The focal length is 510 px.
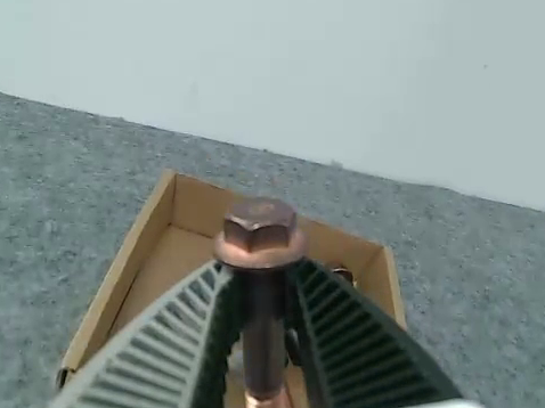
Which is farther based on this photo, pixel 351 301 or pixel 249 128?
pixel 249 128

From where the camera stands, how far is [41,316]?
25.5 cm

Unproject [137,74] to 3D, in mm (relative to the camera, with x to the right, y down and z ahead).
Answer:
(-99, -95, 388)

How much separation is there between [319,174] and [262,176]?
0.060 metres

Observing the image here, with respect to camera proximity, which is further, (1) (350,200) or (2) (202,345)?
(1) (350,200)

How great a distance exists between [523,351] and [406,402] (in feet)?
1.018

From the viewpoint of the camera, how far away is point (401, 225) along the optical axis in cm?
43.2

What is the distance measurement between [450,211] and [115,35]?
1.075 feet

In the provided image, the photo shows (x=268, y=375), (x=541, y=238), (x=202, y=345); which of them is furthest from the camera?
(x=541, y=238)

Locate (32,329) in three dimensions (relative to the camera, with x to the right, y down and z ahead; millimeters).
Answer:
(-110, 58, 247)

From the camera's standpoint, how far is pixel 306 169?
0.464 meters

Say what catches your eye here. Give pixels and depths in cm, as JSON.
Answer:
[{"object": "pale wall", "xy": [399, 45], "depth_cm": 40.2}, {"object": "copper bolt", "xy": [258, 308], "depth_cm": 11.4}]

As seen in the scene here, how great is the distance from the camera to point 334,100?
0.422 metres

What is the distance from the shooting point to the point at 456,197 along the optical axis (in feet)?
1.692

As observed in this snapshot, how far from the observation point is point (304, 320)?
10.0 centimetres

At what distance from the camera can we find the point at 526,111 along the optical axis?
453 millimetres

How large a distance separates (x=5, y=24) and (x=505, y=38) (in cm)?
37.2

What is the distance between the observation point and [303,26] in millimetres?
384
